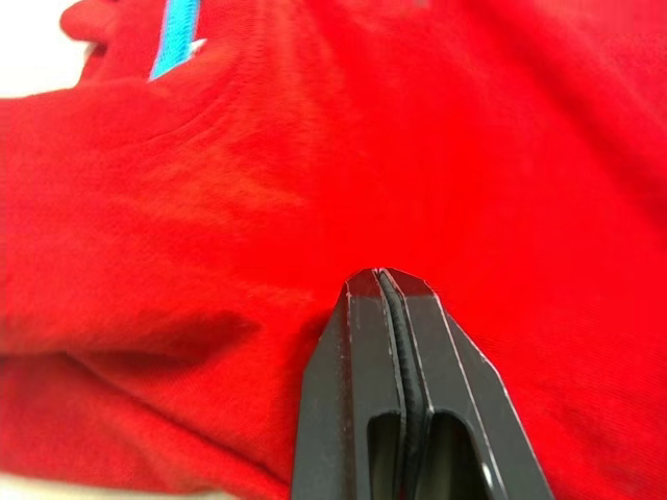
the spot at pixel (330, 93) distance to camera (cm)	12.4
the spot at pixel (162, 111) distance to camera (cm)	11.7
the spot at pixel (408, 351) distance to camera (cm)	6.4
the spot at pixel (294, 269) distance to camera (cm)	9.6
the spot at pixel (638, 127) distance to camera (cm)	10.8
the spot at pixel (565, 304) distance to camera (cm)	9.3
